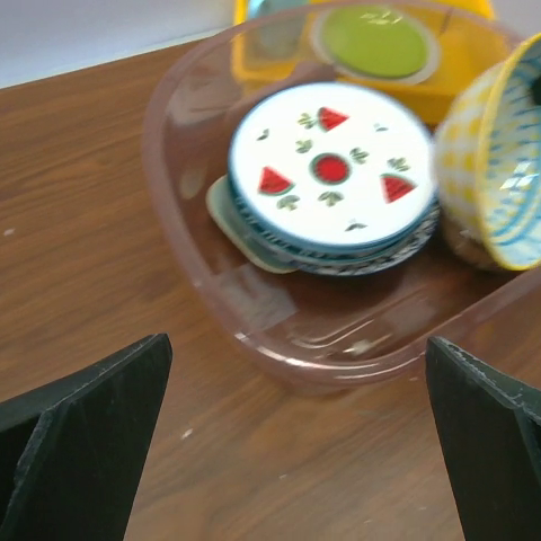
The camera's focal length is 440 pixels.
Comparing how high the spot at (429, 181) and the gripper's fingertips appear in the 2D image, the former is higher.
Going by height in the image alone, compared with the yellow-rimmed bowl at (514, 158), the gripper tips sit lower.
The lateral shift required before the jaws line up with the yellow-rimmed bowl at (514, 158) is 13 centimetres to the right.
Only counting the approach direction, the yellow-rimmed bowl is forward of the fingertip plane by 16 centimetres.
